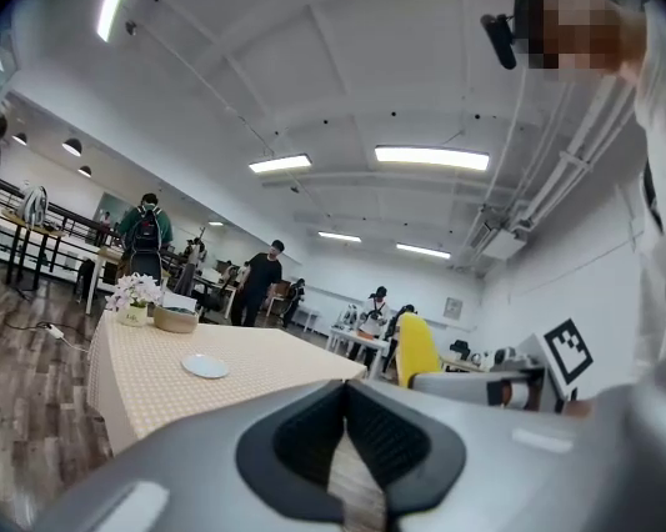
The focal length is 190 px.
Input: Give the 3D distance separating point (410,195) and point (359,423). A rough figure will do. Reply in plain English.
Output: Between point (410,195) and point (359,423), the distance is 3.9 meters.
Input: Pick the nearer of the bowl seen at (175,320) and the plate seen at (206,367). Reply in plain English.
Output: Between the plate seen at (206,367) and the bowl seen at (175,320), the nearer to the camera turns out to be the plate.
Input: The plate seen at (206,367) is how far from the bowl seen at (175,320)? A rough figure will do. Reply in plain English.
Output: Measured in 3D, the distance from the bowl seen at (175,320) to the plate seen at (206,367) is 0.3 meters.
